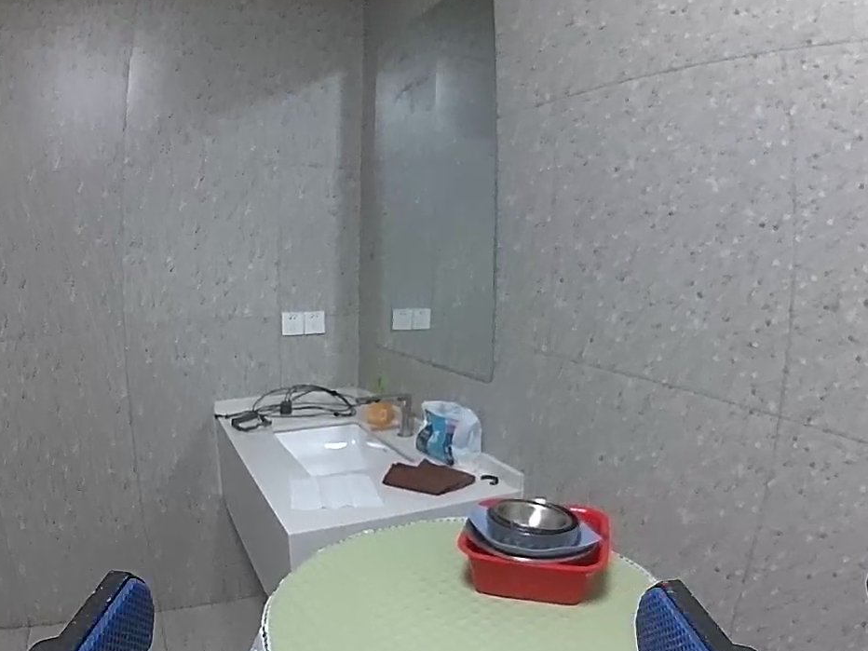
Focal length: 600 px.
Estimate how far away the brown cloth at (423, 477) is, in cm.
161.4
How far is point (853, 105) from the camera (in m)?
0.536
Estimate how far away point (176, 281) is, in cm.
211.9
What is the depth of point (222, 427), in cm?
205.0
